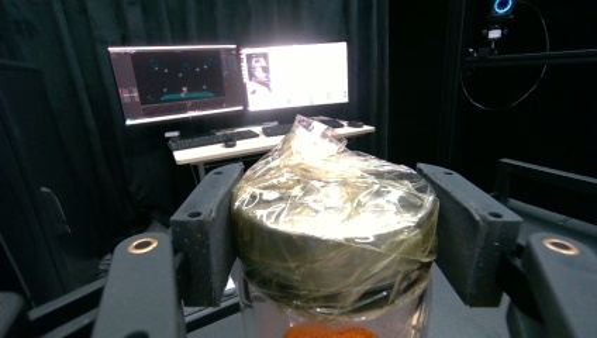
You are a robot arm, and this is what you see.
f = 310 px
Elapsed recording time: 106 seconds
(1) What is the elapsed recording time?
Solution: 106 seconds
(2) I want to know how far the spot at (154, 95) is from the camera.
Solution: 1.72 meters
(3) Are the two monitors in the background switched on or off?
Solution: Switched on
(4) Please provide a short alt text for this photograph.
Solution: A gripper holds a plastic-wrapped jar in front of a desk with two monitors.
(5) Looking at this photo, what's the depth of the desk @ (220, 151)?
Solution: 1.50 meters
(6) Please tell me the depth of the spot at (458, 86) as seen from the camera.
Solution: 1.29 meters
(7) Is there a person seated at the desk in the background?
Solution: No, there is no person visible at the desk.
